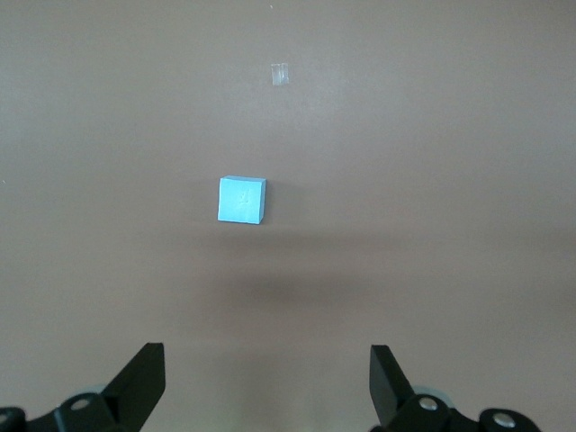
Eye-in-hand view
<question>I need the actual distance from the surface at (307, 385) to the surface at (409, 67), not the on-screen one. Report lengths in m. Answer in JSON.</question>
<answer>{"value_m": 0.543}</answer>
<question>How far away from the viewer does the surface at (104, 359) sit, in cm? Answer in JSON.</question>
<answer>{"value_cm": 61.2}</answer>
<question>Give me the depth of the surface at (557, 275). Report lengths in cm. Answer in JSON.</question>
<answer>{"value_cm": 55.6}</answer>
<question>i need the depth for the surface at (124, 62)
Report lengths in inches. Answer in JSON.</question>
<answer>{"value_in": 20.4}</answer>
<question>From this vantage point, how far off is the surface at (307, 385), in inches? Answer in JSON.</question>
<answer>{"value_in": 23.9}</answer>
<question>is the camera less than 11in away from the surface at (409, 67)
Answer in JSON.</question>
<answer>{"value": false}</answer>
